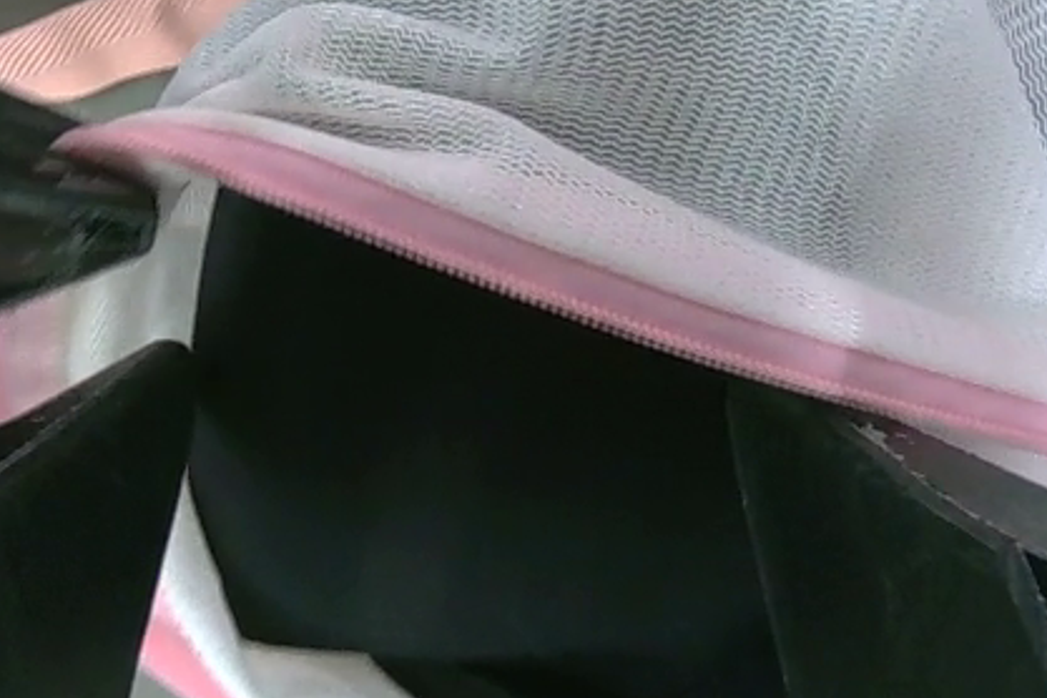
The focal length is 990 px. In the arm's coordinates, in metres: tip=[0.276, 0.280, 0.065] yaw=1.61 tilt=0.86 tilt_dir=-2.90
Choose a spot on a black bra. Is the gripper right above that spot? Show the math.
Black bra: pixel (483, 473)
Spot straight below the gripper: (457, 360)
Error right in the image ≈ 0.004 m
Error up in the image ≈ -0.016 m
Image right, in the arm's axes = (cos(yaw), sin(yaw)) = (cos(1.61), sin(1.61)) = (-0.039, 0.999)
Image up, in the arm's axes = (-sin(yaw), cos(yaw)) = (-0.999, -0.039)
Move = error right × image right + error up × image up = 0.004 × (-0.039, 0.999) + (-0.016) × (-0.999, -0.039) = (0.016, 0.005) m
Goal = tip + move = (0.276, 0.280) + (0.016, 0.005) = (0.292, 0.285) m
Length of the move = √(0.016² + 0.005²) = 0.017 m
Lined up (within 0.02 m)? 0.017 < 0.02, so yes
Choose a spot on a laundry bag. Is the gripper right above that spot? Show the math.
Laundry bag: pixel (759, 43)
Spot straight below the gripper: (457, 360)
Error right in the image ≈ 0.042 m
Error up in the image ≈ 0.043 m
Image right, in the arm's axes = (cos(yaw), sin(yaw)) = (cos(1.61), sin(1.61)) = (-0.039, 0.999)
Image up, in the arm's axes = (-sin(yaw), cos(yaw)) = (-0.999, -0.039)
Move = error right × image right + error up × image up = 0.042 × (-0.039, 0.999) + 0.043 × (-0.999, -0.039) = (-0.045, 0.040) m
Goal = tip + move = (0.276, 0.280) + (-0.045, 0.040) = (0.231, 0.320) m
Length of the move = √((-0.045)² + 0.040²) = 0.060 m
Lined up (within 0.02 m)? 0.060 ≥ 0.02, so no
